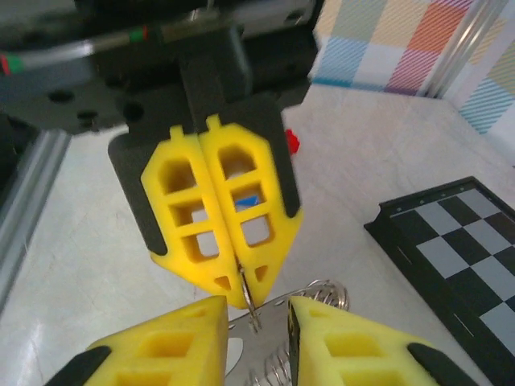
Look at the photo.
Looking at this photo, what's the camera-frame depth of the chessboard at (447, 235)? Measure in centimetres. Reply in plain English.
The estimated depth of the chessboard from the camera is 34.2 centimetres.
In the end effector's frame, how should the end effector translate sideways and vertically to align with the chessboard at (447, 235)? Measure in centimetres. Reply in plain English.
In the gripper's frame, pointing the fingers straight at the chessboard at (447, 235) calls for a shift of 20.9 centimetres to the right and 11.9 centimetres down.
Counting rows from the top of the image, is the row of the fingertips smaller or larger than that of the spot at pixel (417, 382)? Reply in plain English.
The row number is smaller for the fingertips.
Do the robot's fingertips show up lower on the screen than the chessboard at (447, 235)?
Yes.
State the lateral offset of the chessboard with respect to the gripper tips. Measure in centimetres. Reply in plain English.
The sideways correction needed to align the end effector with the chessboard is 20.9 centimetres to the right.
